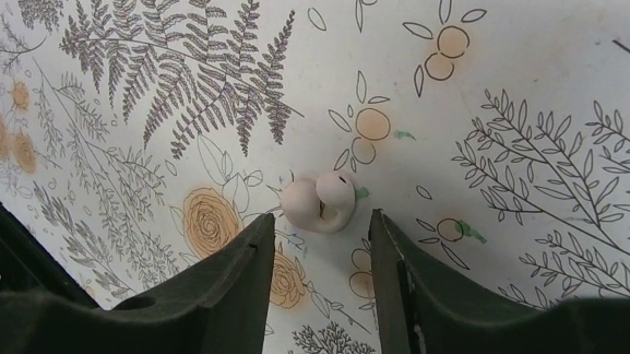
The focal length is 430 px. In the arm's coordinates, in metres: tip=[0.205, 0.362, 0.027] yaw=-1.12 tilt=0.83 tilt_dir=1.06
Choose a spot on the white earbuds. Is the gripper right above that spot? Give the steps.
White earbuds: pixel (319, 199)
Going straight down, the gripper lands at: (338, 216)
Gap right in the image ≈ -0.008 m
Gap up in the image ≈ 0.006 m
Image right, in the arm's axes = (cos(yaw), sin(yaw)) = (cos(-1.12), sin(-1.12)) = (0.436, -0.900)
Image up, in the arm's axes = (-sin(yaw), cos(yaw)) = (0.900, 0.436)
Move = gap right * image right + gap up * image up = -0.008 * (0.436, -0.900) + 0.006 * (0.900, 0.436) = (0.002, 0.010) m
Target = tip + move = (0.205, 0.362) + (0.002, 0.010) = (0.207, 0.372) m
Length of the move = sqrt(0.002^2 + 0.010^2) = 0.010 m
Lined up (within 0.02 m)? 0.010 < 0.02, so yes
